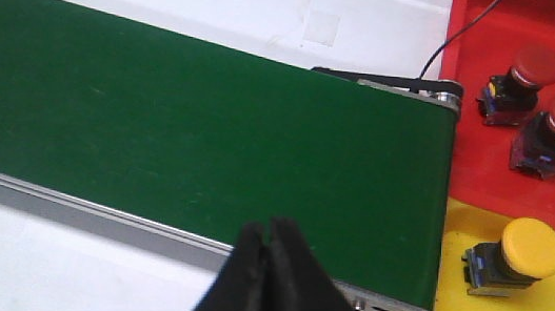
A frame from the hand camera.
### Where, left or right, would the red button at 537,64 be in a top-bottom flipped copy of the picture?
Right.

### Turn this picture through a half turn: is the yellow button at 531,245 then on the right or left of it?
Left.

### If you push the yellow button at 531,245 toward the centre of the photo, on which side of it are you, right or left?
Right.

